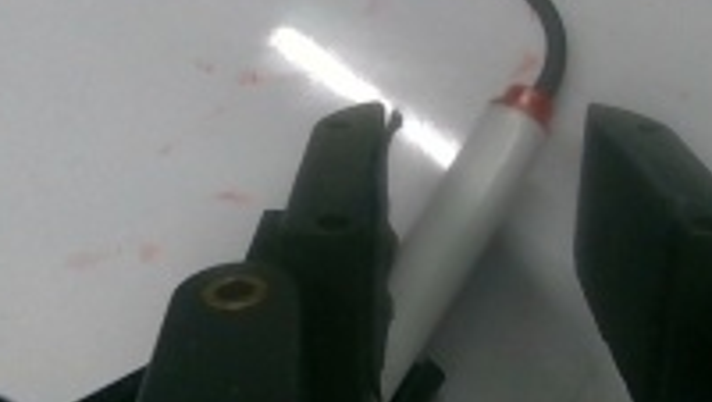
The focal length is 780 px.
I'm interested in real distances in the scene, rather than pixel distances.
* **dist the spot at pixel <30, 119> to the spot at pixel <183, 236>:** 36 mm
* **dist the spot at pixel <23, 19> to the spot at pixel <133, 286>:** 58 mm
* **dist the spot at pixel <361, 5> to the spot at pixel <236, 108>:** 29 mm
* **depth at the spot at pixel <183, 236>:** 123 mm
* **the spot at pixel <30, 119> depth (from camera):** 135 mm
